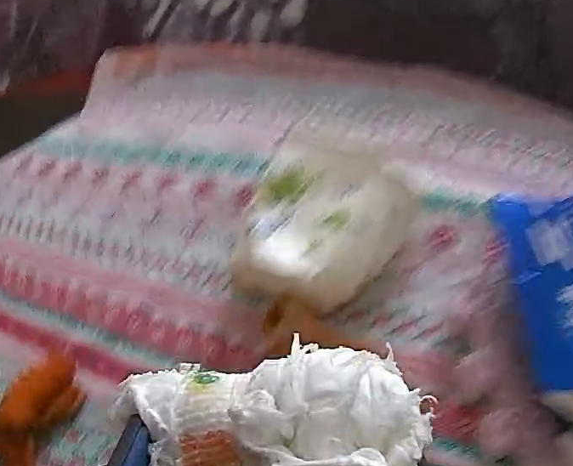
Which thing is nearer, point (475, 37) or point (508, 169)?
point (508, 169)

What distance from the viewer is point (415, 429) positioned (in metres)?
0.10

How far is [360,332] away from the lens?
232mm

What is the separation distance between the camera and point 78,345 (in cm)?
24.2

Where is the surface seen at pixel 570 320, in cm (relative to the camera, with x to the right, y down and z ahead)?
(11.0, 3.1, 18.0)

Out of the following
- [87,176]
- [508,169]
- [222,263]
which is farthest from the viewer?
[87,176]

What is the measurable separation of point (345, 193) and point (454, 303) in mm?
73

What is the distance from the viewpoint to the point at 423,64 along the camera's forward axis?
432mm

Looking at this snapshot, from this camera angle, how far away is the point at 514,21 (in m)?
0.39

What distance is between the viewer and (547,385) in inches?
6.35

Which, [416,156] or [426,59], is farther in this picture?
[426,59]

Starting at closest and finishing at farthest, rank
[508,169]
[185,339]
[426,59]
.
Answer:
[185,339] < [508,169] < [426,59]

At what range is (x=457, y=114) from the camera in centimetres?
36.7

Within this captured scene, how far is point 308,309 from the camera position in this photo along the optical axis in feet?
0.73

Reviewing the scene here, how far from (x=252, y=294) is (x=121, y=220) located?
108 millimetres

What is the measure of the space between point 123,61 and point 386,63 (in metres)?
0.29

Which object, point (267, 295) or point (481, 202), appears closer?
point (267, 295)

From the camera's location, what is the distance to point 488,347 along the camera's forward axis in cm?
20.4

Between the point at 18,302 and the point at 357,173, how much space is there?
0.649ft

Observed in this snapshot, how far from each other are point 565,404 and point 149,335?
0.608ft

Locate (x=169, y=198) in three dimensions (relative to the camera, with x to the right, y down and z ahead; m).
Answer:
(-0.071, -0.022, 0.317)

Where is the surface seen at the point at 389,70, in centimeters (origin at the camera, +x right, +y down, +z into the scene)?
(8.9, -14.2, 43.5)

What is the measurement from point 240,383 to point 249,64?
1.353 ft
